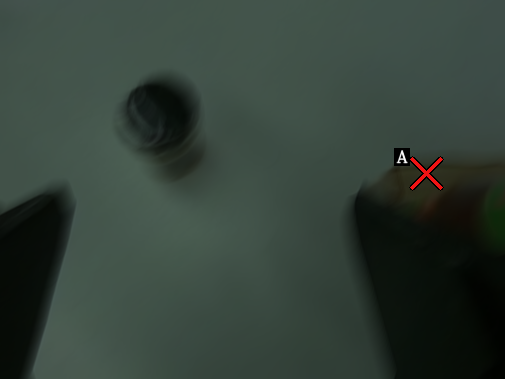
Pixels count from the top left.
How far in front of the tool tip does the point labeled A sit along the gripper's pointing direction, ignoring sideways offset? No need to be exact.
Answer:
8 centimetres
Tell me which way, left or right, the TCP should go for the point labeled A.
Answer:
right
